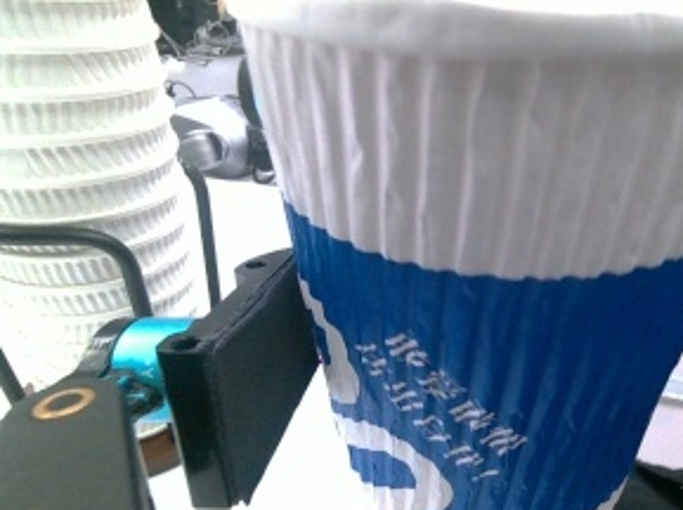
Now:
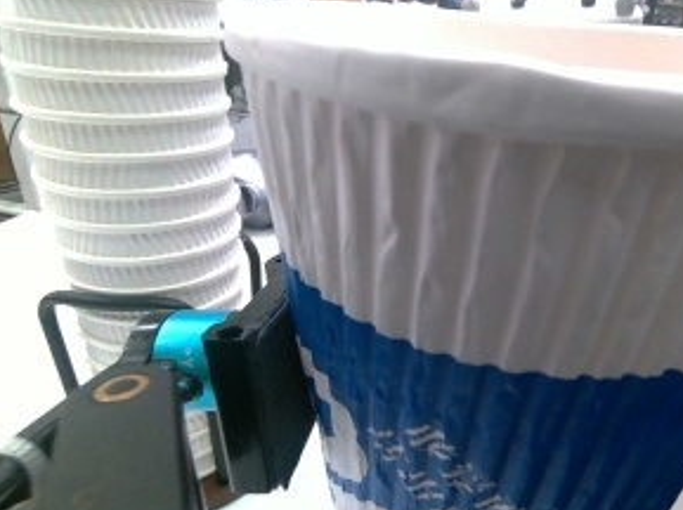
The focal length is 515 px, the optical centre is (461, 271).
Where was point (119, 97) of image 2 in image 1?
out of view
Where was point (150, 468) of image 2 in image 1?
on the gripper
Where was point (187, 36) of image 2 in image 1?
out of view
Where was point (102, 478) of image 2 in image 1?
on the gripper
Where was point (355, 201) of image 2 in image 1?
moved
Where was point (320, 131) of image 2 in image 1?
moved
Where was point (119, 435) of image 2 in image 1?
on the gripper
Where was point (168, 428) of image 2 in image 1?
on the gripper
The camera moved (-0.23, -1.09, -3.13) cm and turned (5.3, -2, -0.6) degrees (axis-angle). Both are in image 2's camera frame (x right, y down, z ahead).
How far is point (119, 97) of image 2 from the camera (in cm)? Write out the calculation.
Match in image 1: out of view, so can't triangulate
Depth: about 18.9 cm
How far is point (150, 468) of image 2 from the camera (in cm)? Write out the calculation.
Match in image 1: it moves with the camera, so can't triangulate
Depth: about 5.4 cm
